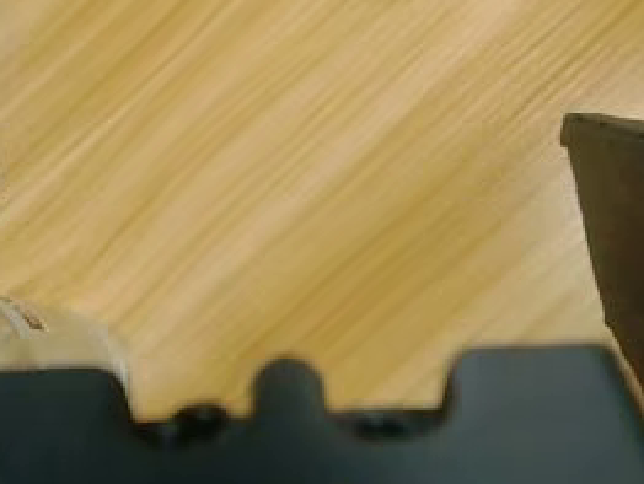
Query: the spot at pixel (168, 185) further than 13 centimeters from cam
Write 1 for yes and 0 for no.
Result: 1
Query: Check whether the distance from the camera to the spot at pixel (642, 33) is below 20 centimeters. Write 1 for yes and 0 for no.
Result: 0
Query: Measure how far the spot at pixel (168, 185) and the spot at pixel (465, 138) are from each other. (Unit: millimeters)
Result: Roughly 128 millimeters
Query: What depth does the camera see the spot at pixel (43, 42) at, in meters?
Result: Roughly 0.332 meters
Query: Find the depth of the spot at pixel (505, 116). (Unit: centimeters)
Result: Roughly 30.2 centimeters
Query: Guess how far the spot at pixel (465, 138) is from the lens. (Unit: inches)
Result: Roughly 11.9 inches
